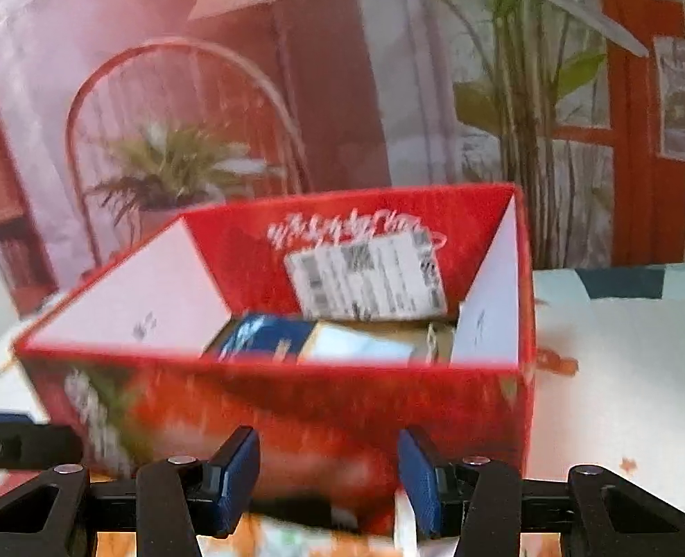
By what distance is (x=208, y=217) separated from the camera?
1.537 ft

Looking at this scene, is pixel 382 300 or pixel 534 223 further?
pixel 534 223

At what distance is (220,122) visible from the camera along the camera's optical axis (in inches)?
26.93

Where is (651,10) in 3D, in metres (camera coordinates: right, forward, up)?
(0.358, 0.467, 0.317)

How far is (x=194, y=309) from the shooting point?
1.528 ft

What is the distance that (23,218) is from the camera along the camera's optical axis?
2.822 feet

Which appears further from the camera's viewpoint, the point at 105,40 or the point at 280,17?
the point at 105,40

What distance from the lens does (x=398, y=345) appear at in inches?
16.63

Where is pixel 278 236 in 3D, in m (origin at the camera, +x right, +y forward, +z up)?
(-0.056, 0.455, 0.037)

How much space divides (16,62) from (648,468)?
3.273 ft

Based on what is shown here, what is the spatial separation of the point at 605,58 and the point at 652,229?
225 mm

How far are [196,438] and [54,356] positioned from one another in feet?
0.33

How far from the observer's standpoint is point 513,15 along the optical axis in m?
0.52

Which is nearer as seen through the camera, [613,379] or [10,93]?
[613,379]

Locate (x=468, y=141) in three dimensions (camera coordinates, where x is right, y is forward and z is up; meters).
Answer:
(0.155, 0.616, 0.171)

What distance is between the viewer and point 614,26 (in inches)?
19.40

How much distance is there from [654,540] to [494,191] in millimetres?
348

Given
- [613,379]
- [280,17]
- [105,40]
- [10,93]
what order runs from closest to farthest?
[613,379]
[280,17]
[105,40]
[10,93]

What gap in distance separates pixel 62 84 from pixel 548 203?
74.7 cm

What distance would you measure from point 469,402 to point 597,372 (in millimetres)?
221

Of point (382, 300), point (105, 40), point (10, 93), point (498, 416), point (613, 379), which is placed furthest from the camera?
point (10, 93)

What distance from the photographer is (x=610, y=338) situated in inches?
15.66

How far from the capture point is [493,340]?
0.852ft
